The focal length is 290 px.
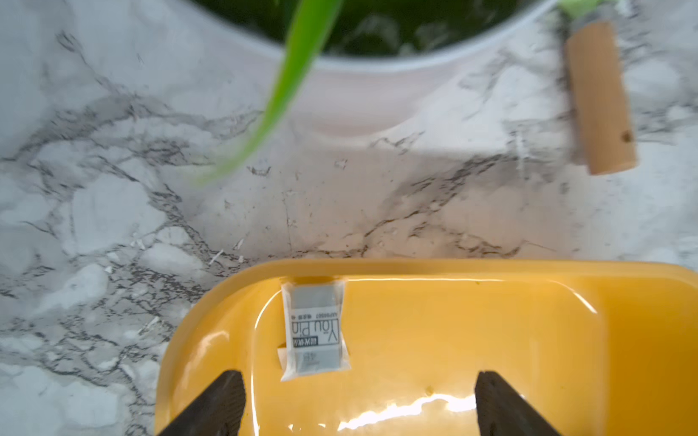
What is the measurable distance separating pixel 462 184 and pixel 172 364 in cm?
16.4

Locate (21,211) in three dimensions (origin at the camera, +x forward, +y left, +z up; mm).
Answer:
(166, 184, 4)

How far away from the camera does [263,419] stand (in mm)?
167

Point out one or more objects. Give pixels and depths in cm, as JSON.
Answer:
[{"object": "eraser", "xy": [315, 330], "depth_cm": 16.0}, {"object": "box floor", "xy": [475, 349], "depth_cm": 17.0}]

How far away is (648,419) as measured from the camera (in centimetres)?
14.6

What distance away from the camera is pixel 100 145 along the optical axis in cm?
16.7

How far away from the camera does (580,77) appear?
16.8 centimetres

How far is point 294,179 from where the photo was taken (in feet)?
0.558

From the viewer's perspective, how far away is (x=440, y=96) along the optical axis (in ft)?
0.565

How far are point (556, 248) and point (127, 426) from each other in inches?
10.92

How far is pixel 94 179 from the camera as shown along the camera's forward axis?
0.548 ft

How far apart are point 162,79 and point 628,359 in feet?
1.004

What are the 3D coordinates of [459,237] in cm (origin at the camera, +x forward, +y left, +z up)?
(17.3, -6.8, -1.2)

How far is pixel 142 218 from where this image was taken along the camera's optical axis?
168 mm

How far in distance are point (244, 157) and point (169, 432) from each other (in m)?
0.131
